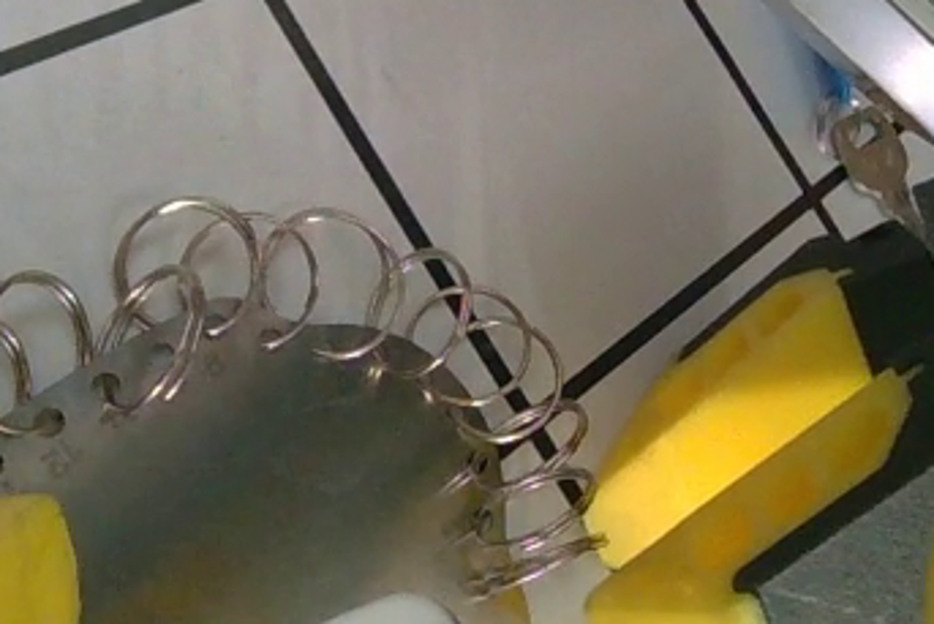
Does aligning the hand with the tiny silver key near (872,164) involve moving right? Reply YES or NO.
YES

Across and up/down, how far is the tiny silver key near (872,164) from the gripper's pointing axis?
0.095 m to the right, 0.048 m down

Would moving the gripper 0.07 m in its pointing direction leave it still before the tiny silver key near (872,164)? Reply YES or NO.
YES

